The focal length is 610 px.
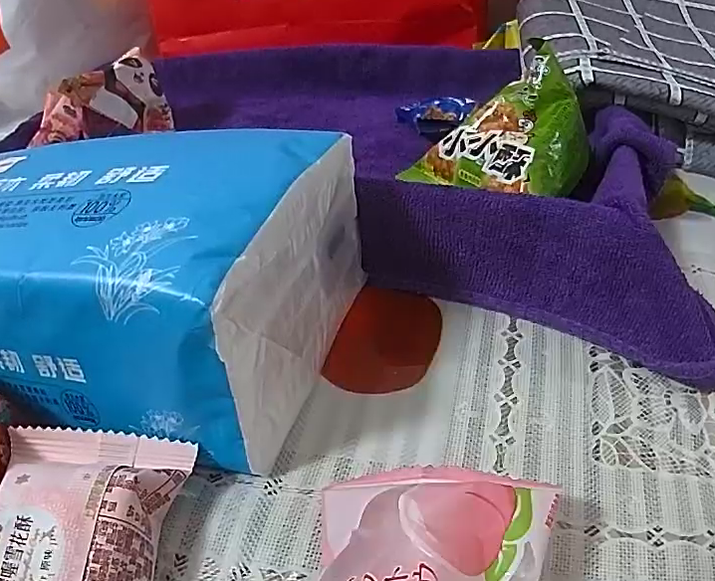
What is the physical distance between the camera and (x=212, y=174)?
0.154 m

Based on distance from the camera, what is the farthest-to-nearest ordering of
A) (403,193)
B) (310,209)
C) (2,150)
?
(2,150)
(403,193)
(310,209)

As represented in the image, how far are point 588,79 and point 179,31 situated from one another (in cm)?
28.7

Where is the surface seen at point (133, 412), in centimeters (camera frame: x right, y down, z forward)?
(-5.6, 2.8, 14.5)

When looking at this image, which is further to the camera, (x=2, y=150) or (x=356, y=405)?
(x=2, y=150)

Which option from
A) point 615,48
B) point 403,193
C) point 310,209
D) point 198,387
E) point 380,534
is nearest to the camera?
point 380,534

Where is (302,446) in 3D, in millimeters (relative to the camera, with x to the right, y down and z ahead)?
(-14, 40, 155)

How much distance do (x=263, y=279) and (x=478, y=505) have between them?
0.068 metres

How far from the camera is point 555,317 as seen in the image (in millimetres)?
183

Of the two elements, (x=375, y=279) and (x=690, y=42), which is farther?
(x=690, y=42)

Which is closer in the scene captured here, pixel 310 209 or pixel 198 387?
pixel 198 387

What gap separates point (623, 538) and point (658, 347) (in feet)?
0.217

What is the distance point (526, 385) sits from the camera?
16.6 centimetres

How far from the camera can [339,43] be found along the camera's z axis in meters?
0.384

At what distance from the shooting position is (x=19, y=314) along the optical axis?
0.140 meters

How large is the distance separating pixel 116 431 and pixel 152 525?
3.4 cm

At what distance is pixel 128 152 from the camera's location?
177mm

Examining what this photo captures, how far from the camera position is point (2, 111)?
43.0 cm

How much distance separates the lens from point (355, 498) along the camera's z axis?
121mm

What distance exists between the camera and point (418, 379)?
171 mm

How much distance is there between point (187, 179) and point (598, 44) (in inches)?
9.40

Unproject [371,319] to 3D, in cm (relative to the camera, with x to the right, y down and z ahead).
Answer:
(0.5, 0.9, 19.3)

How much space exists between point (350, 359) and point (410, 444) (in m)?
0.037
